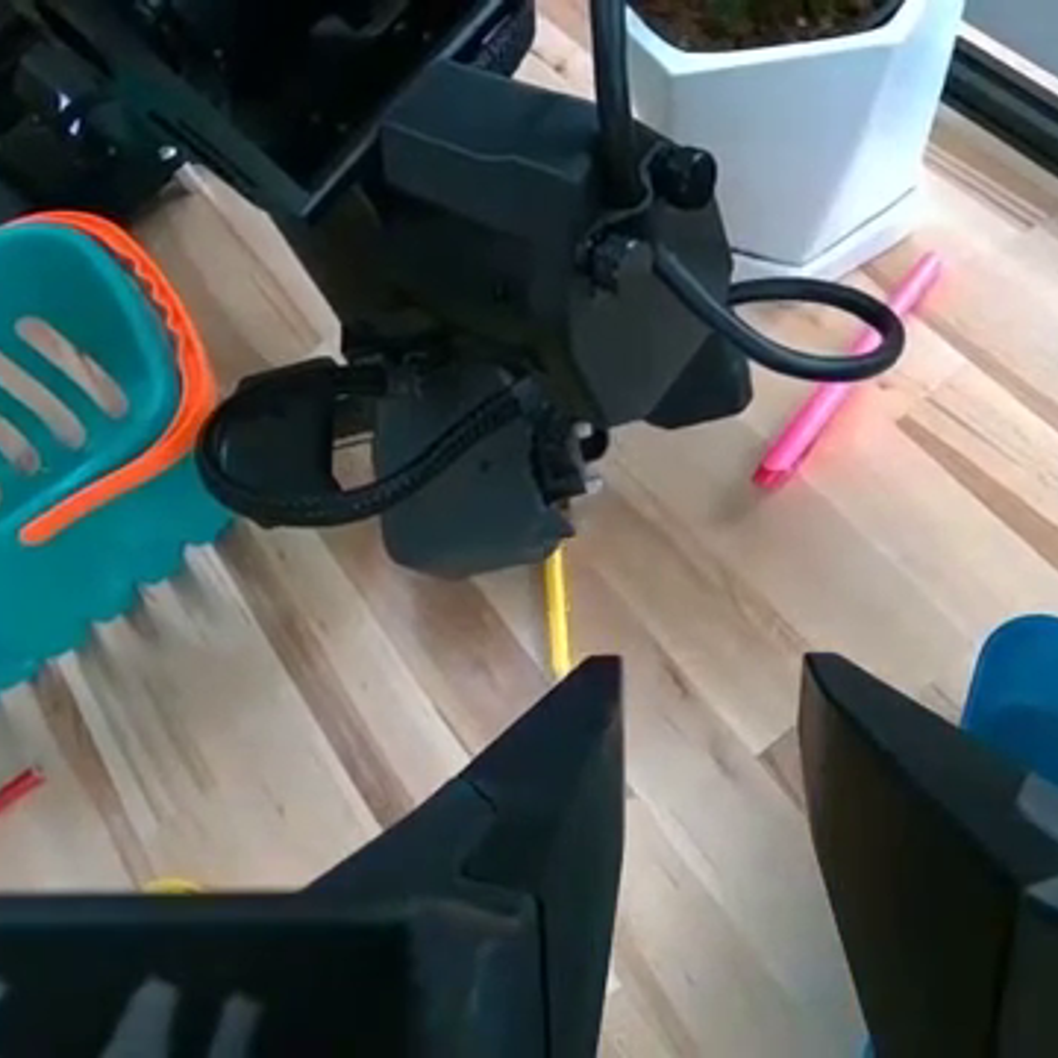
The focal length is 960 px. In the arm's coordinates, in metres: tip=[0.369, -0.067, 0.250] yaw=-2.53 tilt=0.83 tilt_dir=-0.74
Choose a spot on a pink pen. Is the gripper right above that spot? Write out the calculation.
Pink pen: pixel (794, 451)
Going straight down, the gripper lands at: (834, 893)
Gap right in the picture ≈ -0.001 m
Gap up in the picture ≈ 0.169 m
Picture right, in the arm's axes = (cos(yaw), sin(yaw)) = (cos(-2.53), sin(-2.53)) = (-0.819, -0.574)
Picture up, in the arm's axes = (-sin(yaw), cos(yaw)) = (0.574, -0.819)
Move = gap right · picture right + gap up · picture up = -0.001 · (-0.819, -0.574) + 0.169 · (0.574, -0.819) = (0.098, -0.138) m
New position = tip + move = (0.369, -0.067) + (0.098, -0.138) = (0.467, -0.205) m
Distance to move = √(0.098² + (-0.138)²) = 0.169 m
Lined up (within 0.02 m)? 0.169 ≥ 0.02, so no
